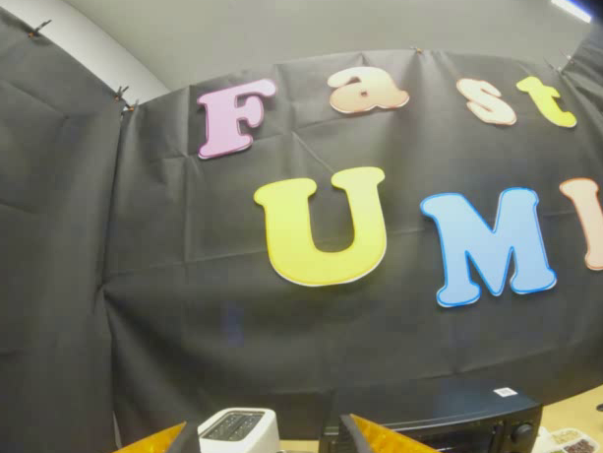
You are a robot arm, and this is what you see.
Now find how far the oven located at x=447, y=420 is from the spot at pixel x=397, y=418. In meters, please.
0.080 meters

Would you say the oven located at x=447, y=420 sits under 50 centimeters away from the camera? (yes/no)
Yes

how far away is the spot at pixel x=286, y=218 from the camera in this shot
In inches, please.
32.7 inches

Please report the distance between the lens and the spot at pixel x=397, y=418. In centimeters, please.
37.7 centimeters

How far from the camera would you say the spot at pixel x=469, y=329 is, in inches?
25.7 inches

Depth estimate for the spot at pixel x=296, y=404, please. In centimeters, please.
65.5 centimeters

